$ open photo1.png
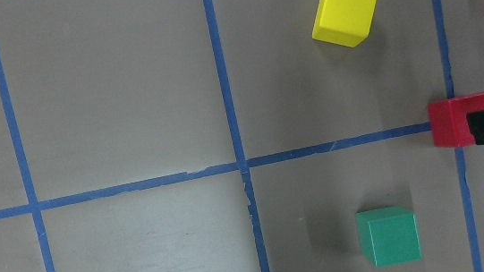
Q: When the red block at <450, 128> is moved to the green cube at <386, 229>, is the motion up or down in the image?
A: down
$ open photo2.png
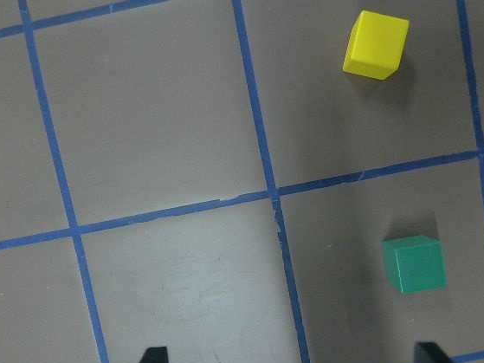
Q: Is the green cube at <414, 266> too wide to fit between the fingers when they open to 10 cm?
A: no
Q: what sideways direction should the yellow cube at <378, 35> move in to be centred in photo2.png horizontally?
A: left
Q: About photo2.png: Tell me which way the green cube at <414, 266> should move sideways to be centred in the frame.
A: left
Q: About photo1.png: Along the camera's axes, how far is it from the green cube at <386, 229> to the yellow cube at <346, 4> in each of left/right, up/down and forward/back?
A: 4.7 cm left, 21.9 cm up and 2.4 cm back
